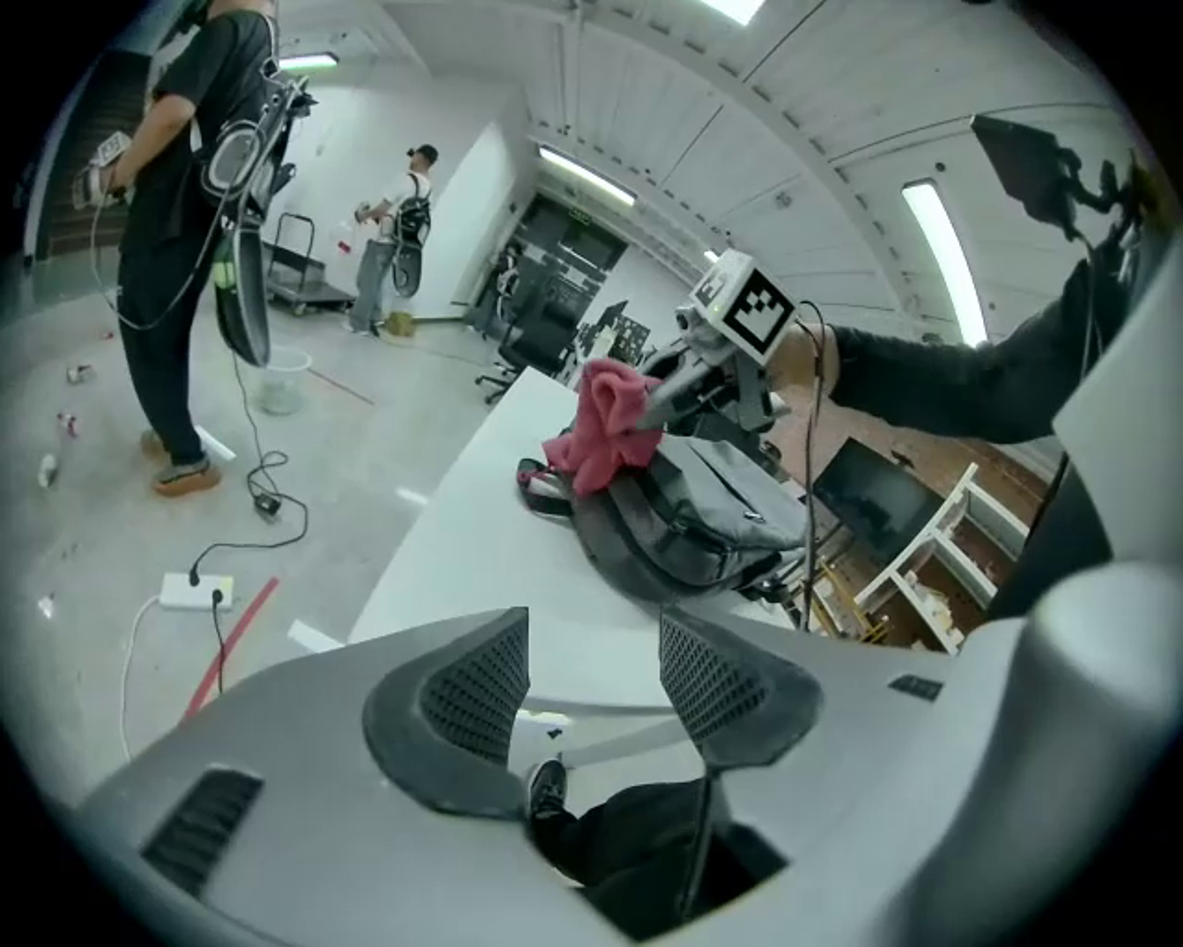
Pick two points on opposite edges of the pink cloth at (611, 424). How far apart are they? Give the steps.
Actual span: about 13.9 cm
Edge pixels: (575, 494), (638, 374)
Span in pixels = sqrt((638 - 575)^2 + (494 - 374)^2) = 136 px
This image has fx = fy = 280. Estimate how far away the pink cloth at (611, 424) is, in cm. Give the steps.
Distance from the camera = focal length * actual span / span in pixels = 280 * 13.9 / 136 = 28.6 cm
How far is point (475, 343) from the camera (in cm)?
356.1
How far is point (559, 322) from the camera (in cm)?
268.1
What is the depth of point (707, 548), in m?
0.26
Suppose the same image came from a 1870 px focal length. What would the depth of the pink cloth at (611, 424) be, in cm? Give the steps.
Distance from the camera = focal length * actual span / span in pixels = 1870 * 13.9 / 136 = 191.1 cm
